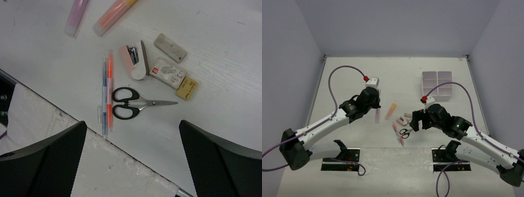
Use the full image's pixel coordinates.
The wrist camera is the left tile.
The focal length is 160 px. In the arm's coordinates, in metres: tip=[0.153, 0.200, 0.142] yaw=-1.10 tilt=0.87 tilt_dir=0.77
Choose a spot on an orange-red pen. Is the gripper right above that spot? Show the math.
Orange-red pen: at (109, 78)
Going straight down, the gripper lands at: (159, 107)
Gap right in the image: about -0.091 m
Gap up in the image: about 0.051 m
Image right, in the arm's axes = (cos(yaw), sin(yaw)) = (cos(-1.10), sin(-1.10)) = (0.454, -0.891)
Image up, in the arm's axes = (-sin(yaw), cos(yaw)) = (0.891, 0.454)
Move = gap right * image right + gap up * image up = -0.091 * (0.454, -0.891) + 0.051 * (0.891, 0.454) = (0.004, 0.104) m
New position = tip + move = (0.153, 0.200) + (0.004, 0.104) = (0.157, 0.304) m
Distance to move = sqrt(0.004^2 + 0.104^2) = 0.104 m
Lined up (within 0.02 m)? 0.104 >= 0.02, so no
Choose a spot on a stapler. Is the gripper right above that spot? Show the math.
Stapler: at (135, 62)
Going straight down, the gripper lands at: (159, 107)
Gap right in the image: about -0.037 m
Gap up in the image: about 0.074 m
Image right, in the arm's axes = (cos(yaw), sin(yaw)) = (cos(-1.10), sin(-1.10)) = (0.454, -0.891)
Image up, in the arm's axes = (-sin(yaw), cos(yaw)) = (0.891, 0.454)
Move = gap right * image right + gap up * image up = -0.037 * (0.454, -0.891) + 0.074 * (0.891, 0.454) = (0.049, 0.067) m
New position = tip + move = (0.153, 0.200) + (0.049, 0.067) = (0.202, 0.267) m
Distance to move = sqrt(0.049^2 + 0.067^2) = 0.083 m
Lined up (within 0.02 m)? 0.083 >= 0.02, so no
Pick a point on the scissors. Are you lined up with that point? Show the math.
Scissors: at (135, 103)
Going straight down, the gripper lands at: (159, 107)
Gap right in the image: about -0.044 m
Gap up in the image: about 0.007 m
Image right, in the arm's axes = (cos(yaw), sin(yaw)) = (cos(-1.10), sin(-1.10)) = (0.454, -0.891)
Image up, in the arm's axes = (-sin(yaw), cos(yaw)) = (0.891, 0.454)
Move = gap right * image right + gap up * image up = -0.044 * (0.454, -0.891) + 0.007 * (0.891, 0.454) = (-0.014, 0.042) m
New position = tip + move = (0.153, 0.200) + (-0.014, 0.042) = (0.139, 0.242) m
Distance to move = sqrt((-0.014)^2 + 0.042^2) = 0.044 m
Lined up (within 0.02 m)? 0.044 >= 0.02, so no
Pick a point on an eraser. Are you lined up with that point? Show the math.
Eraser: at (169, 48)
Going straight down, the gripper lands at: (159, 107)
Gap right in the image: about 0.018 m
Gap up in the image: about 0.095 m
Image right, in the arm's axes = (cos(yaw), sin(yaw)) = (cos(-1.10), sin(-1.10)) = (0.454, -0.891)
Image up, in the arm's axes = (-sin(yaw), cos(yaw)) = (0.891, 0.454)
Move = gap right * image right + gap up * image up = 0.018 * (0.454, -0.891) + 0.095 * (0.891, 0.454) = (0.093, 0.027) m
New position = tip + move = (0.153, 0.200) + (0.093, 0.027) = (0.246, 0.227) m
Distance to move = sqrt(0.093^2 + 0.027^2) = 0.097 m
Lined up (within 0.02 m)? 0.097 >= 0.02, so no
